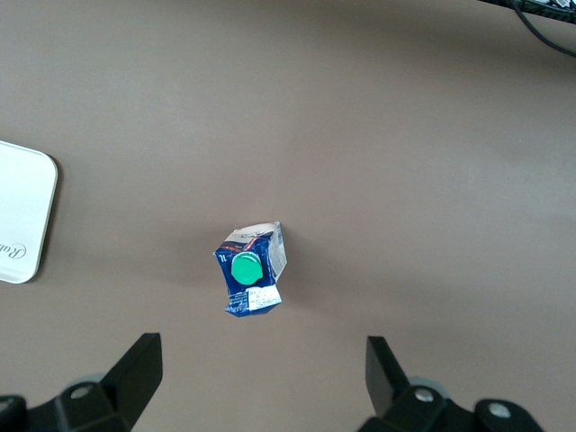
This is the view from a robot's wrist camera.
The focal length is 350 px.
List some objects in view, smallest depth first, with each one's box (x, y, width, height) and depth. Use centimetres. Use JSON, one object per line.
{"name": "blue milk carton", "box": [214, 221, 73, 96], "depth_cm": 36.9}
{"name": "white plastic box", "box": [0, 141, 58, 143], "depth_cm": 55.3}

